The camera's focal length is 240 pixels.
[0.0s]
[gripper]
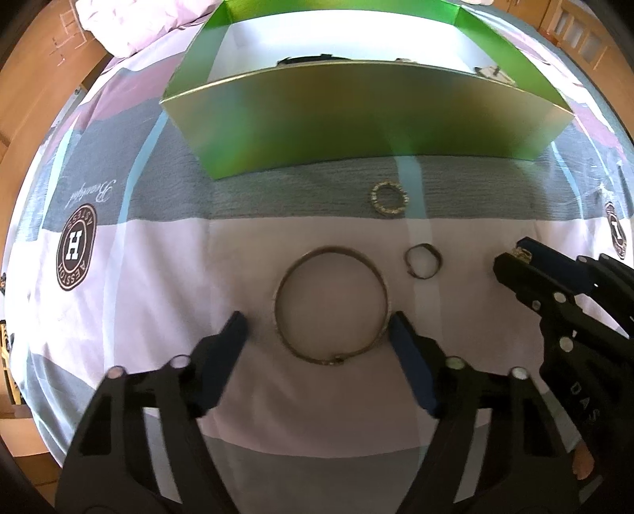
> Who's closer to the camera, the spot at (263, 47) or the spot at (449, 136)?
spot at (449, 136)
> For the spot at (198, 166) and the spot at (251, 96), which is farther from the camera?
spot at (198, 166)
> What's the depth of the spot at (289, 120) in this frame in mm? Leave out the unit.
104
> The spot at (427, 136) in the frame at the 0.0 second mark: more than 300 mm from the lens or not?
no
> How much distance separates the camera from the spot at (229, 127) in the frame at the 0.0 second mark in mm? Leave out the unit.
101
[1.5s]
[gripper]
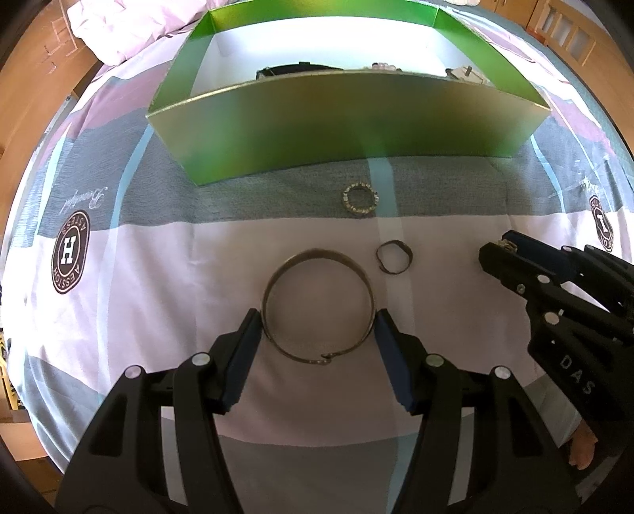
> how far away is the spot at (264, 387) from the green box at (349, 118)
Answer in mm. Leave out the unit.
149
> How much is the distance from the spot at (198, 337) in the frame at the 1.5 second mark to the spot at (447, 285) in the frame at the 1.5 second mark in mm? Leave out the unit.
147
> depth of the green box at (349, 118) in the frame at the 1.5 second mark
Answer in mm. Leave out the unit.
115
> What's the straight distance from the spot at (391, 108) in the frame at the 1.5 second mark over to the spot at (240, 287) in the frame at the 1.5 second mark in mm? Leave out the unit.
128
